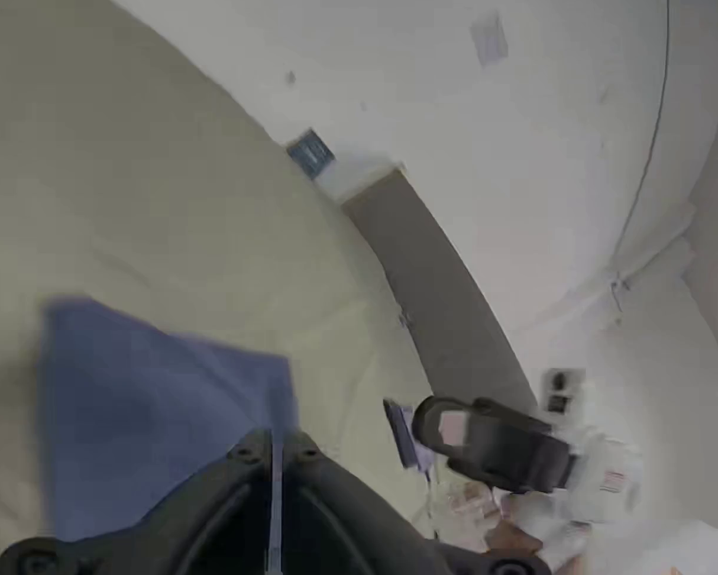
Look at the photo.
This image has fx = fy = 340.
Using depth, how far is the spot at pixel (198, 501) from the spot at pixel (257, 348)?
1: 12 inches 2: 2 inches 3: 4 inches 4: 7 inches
1: 12 inches
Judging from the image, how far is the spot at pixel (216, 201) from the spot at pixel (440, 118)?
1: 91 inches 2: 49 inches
2: 49 inches
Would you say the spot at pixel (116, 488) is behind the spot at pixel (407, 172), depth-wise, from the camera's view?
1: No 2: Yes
1: No
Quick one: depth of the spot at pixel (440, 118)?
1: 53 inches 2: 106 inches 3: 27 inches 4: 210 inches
1: 53 inches
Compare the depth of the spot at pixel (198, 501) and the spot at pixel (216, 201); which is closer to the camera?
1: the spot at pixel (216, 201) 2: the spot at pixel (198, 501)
2: the spot at pixel (198, 501)
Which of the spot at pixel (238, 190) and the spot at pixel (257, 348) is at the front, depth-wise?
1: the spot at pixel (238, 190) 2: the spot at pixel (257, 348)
2: the spot at pixel (257, 348)
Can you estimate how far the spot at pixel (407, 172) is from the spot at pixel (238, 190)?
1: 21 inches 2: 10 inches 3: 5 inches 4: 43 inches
4: 43 inches
